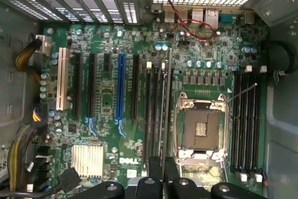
width of the finned silver heatsink near [87, 161]?
I'd put it at 4.3 cm.
